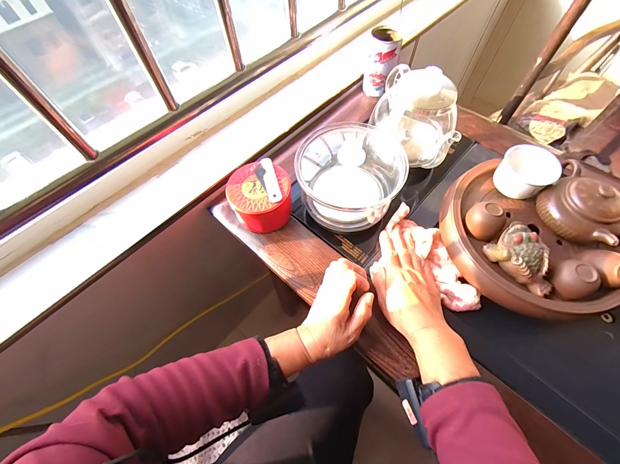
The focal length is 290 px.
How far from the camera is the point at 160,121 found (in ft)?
1.35

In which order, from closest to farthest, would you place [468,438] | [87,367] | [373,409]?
1. [468,438]
2. [87,367]
3. [373,409]

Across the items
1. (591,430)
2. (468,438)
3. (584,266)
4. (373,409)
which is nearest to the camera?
(468,438)

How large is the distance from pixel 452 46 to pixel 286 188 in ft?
2.99

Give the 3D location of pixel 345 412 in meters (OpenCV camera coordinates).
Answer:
(0.061, 0.314, 0.505)

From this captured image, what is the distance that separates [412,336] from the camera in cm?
34.7

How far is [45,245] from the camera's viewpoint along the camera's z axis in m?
0.46

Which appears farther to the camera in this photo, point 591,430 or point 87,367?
point 87,367

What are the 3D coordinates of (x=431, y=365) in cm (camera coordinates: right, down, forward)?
(13.1, 14.4, 31.4)

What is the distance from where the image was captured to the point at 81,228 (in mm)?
477

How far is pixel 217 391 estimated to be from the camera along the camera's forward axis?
1.049 ft

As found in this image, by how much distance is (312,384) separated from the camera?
516mm

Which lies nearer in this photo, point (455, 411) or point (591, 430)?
point (455, 411)

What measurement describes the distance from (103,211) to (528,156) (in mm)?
681

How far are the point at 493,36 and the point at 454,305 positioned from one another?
137.2 centimetres

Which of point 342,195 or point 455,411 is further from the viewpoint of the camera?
point 342,195

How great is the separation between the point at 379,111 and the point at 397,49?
6.17 inches

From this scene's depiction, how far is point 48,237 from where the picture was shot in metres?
0.46

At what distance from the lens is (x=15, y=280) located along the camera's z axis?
0.43 m

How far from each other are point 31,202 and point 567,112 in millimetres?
1098

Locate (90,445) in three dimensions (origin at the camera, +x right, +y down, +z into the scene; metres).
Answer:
(-0.185, 0.181, 0.242)

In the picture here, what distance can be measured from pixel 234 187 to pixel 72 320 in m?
0.35

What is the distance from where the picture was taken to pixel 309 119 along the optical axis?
1.983 feet
